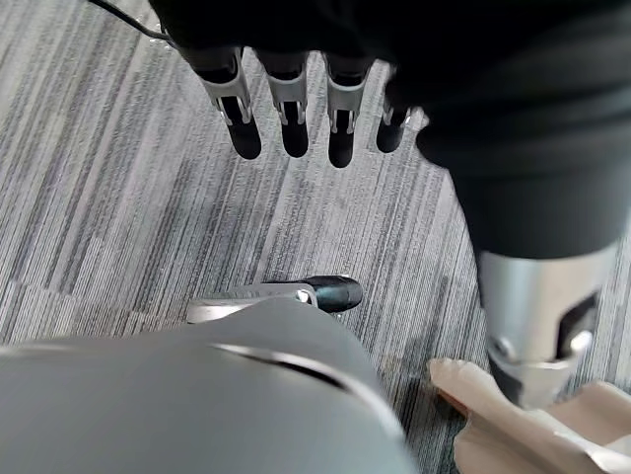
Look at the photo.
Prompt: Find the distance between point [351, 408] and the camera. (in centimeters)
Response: 12.1

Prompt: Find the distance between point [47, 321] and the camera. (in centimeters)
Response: 53.0

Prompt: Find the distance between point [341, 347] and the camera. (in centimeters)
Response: 18.9

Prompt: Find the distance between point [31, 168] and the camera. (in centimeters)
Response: 54.9

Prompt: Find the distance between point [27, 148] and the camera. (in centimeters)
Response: 55.0

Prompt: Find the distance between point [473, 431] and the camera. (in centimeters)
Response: 48.1

